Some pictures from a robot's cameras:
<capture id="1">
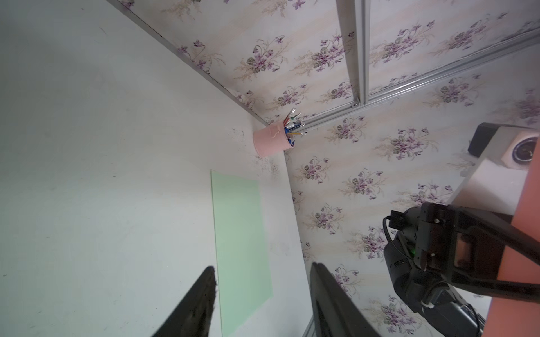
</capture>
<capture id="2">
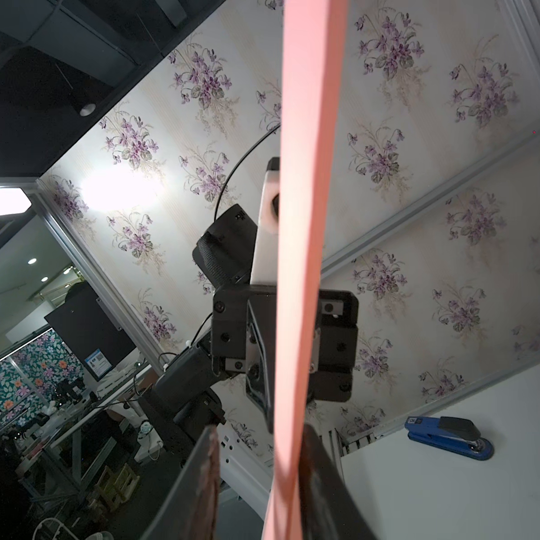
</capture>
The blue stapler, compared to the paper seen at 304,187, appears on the right side in the image.
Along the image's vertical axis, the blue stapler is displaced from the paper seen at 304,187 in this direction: down.
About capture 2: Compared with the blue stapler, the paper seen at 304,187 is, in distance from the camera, closer.
